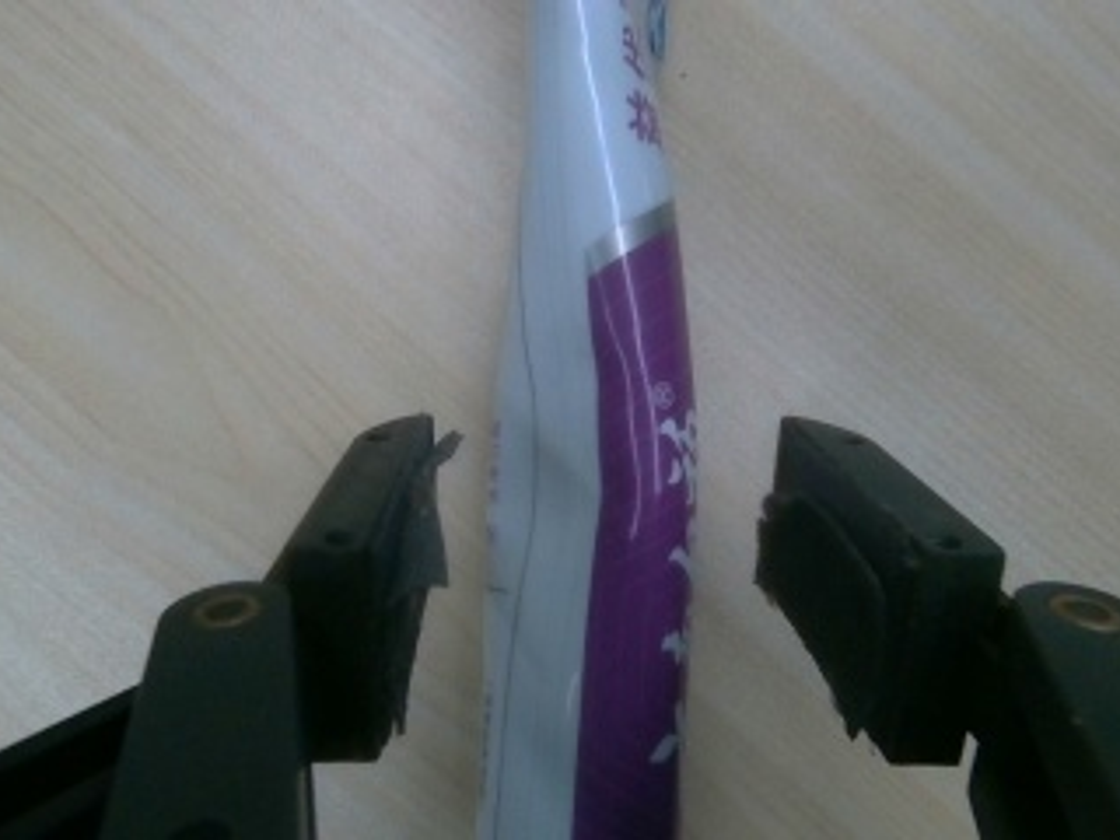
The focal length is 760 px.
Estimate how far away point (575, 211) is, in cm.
11.7
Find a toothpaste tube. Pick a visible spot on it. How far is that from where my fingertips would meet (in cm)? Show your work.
Where the fingertips would meet: pixel (594, 464), depth ≈ 11.2 cm
Toothpaste tube: pixel (593, 453), depth ≈ 11.4 cm
Ahead = object depth - fingertip depth = 11.4 - 11.2 = 0.2 cm
Right of the fingertips ≈ 0.0 cm
Down from the fingertips ≈ -0.1 cm
Total distance = √(ahead² + right² + down²) = √(0.2² + 0.0² + (-0.1)²) = 0.2 cm
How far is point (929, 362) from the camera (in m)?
0.145
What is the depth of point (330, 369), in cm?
14.1
